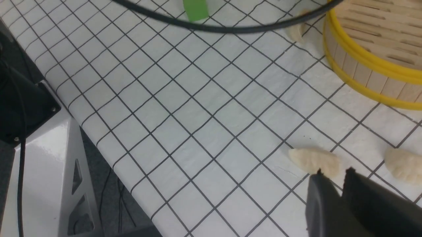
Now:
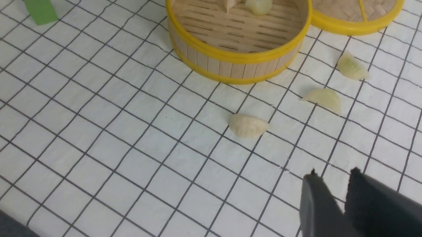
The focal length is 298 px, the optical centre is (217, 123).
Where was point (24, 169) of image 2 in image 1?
[157, 162]
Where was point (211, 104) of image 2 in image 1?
[364, 130]
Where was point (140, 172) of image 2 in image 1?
[266, 194]
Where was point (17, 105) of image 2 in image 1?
[162, 98]
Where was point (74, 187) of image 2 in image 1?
[198, 192]
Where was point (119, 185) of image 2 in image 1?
[241, 201]
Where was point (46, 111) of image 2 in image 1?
[185, 108]
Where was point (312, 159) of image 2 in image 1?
out of view
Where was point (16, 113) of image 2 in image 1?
[160, 107]
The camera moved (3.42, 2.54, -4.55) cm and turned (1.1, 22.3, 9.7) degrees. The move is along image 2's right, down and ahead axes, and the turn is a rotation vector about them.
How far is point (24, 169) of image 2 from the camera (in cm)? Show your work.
Same point in image 1: (157, 162)
Lens distortion: small
With the camera's turn undone = (157, 162) rotated by (-1.1, -22.3, -9.7) degrees = (29, 197)
Shift in y = 197 - 169 = 28 px
Pixels from centre = 197 - 123 = 74 px
Depth = (focal length · move down - pixels from centre · move ahead) / shift = (298 · 2.54 - 74 · (-4.55)) / 28 = (756.92 - (-336.7)) / 28 = 1093.62 / 28 = 39.1 cm
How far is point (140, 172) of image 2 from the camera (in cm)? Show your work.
Same point in image 1: (266, 194)
Lens distortion: small
With the camera's turn undone = (266, 194) rotated by (-1.1, -22.3, -9.7) degrees = (161, 201)
Shift in y = 201 - 172 = 29 px
Pixels from centre = 201 - 123 = 78 px
Depth = (focal length · move down - pixels from centre · move ahead) / shift = (298 · 2.54 - 78 · (-4.55)) / 29 = (756.92 - (-354.9)) / 29 = 1111.82 / 29 = 38.3 cm
